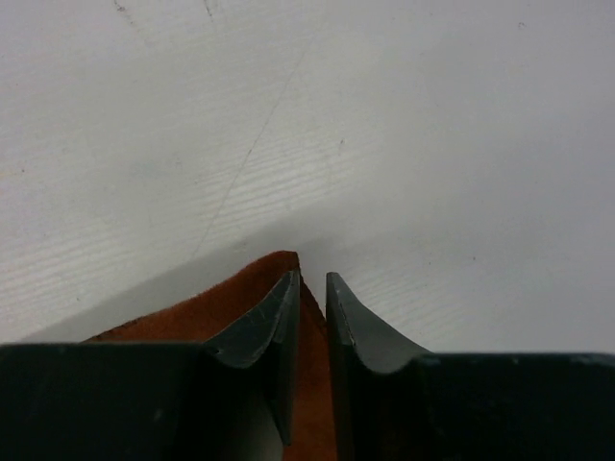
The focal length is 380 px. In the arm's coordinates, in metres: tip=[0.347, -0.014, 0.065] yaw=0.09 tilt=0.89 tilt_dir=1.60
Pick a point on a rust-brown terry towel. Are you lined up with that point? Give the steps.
Rust-brown terry towel: pixel (195, 319)
Spot straight below the gripper: (305, 271)
Error right in the image ≈ -0.055 m
Error up in the image ≈ -0.023 m
Image right, in the arm's axes = (cos(yaw), sin(yaw)) = (cos(0.09), sin(0.09)) = (0.996, 0.090)
Image up, in the arm's axes = (-sin(yaw), cos(yaw)) = (-0.090, 0.996)
Move = error right × image right + error up × image up = -0.055 × (0.996, 0.090) + (-0.023) × (-0.090, 0.996) = (-0.053, -0.028) m
New position = tip + move = (0.347, -0.014) + (-0.053, -0.028) = (0.294, -0.042) m
Distance to move = √((-0.053)² + (-0.028)²) = 0.060 m
Lined up (within 0.02 m)? 0.060 ≥ 0.02, so no
